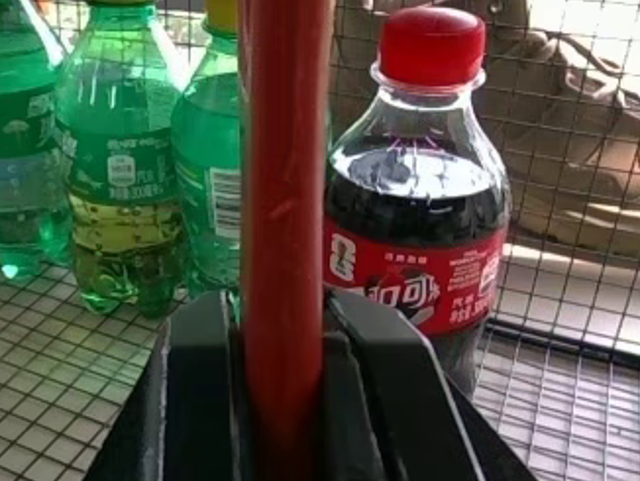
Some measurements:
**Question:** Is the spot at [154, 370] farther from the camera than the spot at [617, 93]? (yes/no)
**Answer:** No

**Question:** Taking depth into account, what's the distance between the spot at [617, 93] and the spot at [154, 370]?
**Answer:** Roughly 17.1 in in a straight line.

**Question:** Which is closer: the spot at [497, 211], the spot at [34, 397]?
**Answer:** That's the spot at [497, 211].

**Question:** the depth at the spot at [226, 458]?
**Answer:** I'd say 2.4 in.

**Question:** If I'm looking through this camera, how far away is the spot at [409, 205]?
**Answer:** Around 9.3 in.

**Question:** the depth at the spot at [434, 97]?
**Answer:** About 9.1 in from the camera.

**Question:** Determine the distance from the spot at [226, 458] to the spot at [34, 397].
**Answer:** Roughly 10.3 in.

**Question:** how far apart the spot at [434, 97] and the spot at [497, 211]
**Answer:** 1.5 in or so.

